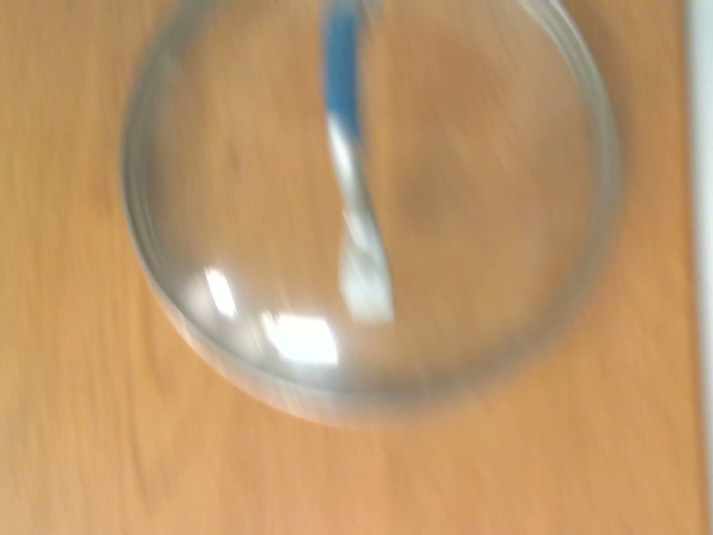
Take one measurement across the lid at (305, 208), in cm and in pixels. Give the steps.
Actual span: about 16.5 cm
Edges: (126, 208), (614, 208)
Span in pixels = 614 - 126 = 488 px
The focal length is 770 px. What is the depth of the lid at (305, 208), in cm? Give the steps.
Depth = focal length * actual span / span in pixels = 770 * 16.5 / 488 = 26.0 cm
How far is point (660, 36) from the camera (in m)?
0.269
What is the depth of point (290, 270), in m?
0.260
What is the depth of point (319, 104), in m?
0.268
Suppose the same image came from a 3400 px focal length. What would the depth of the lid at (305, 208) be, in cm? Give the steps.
Depth = focal length * actual span / span in pixels = 3400 * 16.5 / 488 = 115.0 cm
